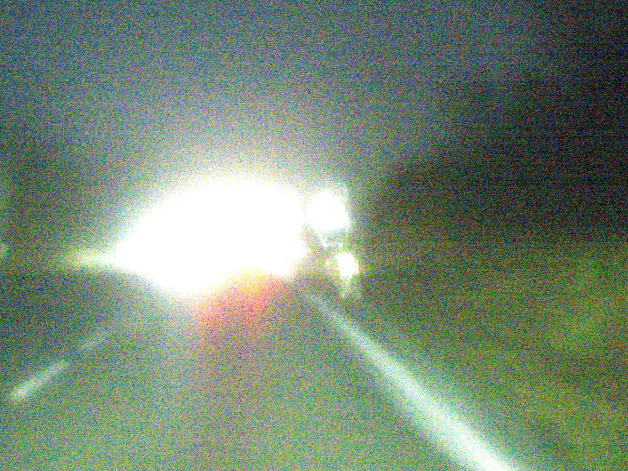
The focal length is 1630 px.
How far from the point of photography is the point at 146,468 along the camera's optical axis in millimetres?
10500

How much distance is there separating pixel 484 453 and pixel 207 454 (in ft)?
6.41

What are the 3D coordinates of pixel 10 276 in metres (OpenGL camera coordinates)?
(-7.84, -1.04, -41.83)

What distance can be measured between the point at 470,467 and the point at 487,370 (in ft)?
25.5

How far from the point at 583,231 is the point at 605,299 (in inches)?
419

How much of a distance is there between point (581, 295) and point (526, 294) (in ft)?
16.9

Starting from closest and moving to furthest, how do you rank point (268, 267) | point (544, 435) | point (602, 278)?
point (544, 435) < point (602, 278) < point (268, 267)

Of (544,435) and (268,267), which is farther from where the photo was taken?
(268,267)

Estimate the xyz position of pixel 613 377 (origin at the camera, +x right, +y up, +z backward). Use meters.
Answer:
(3.45, -1.63, -18.95)

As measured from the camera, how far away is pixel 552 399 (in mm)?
15166

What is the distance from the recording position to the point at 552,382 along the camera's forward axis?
17.5 metres

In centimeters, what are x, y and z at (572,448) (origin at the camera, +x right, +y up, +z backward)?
(187, -153, -1187)

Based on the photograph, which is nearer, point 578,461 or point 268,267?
point 578,461

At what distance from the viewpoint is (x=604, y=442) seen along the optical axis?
40.4 ft

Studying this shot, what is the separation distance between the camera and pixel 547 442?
41.0ft

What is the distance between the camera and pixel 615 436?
41.4 feet

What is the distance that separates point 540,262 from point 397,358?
1803cm

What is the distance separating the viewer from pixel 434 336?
23796mm

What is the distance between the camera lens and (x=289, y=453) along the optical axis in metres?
11.3

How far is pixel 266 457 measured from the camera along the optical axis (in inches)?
428

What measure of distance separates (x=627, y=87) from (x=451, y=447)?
2064 cm

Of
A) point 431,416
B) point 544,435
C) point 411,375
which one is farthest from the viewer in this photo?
point 411,375

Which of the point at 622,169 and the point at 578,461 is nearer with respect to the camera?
the point at 578,461
